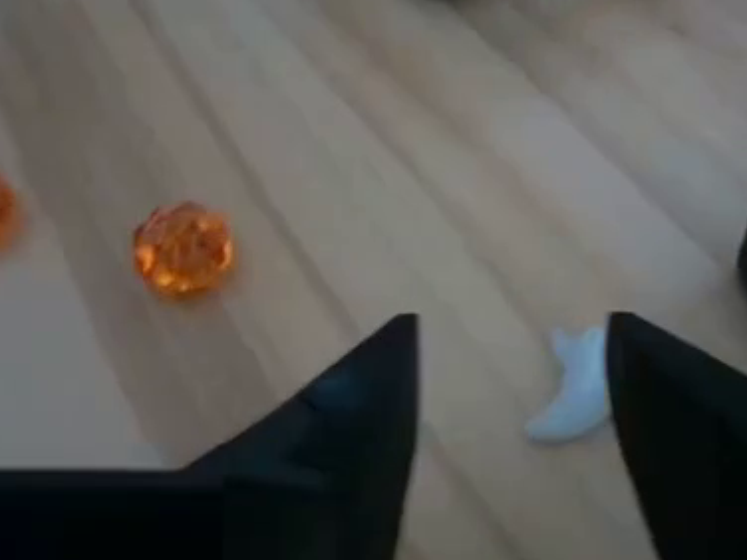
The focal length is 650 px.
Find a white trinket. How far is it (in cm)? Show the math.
Location: (571, 392)
Edge pixels: (568, 334), (568, 439)
Size in the image = 439 − 334 = 105 px
Physical size ≈ 2.6 cm
Distance = focal length × physical size ÷ size in the image = 650 × 2.6 ÷ 105 = 16.1 cm
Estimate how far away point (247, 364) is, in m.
0.152
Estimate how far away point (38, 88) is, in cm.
19.5
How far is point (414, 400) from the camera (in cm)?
9.5
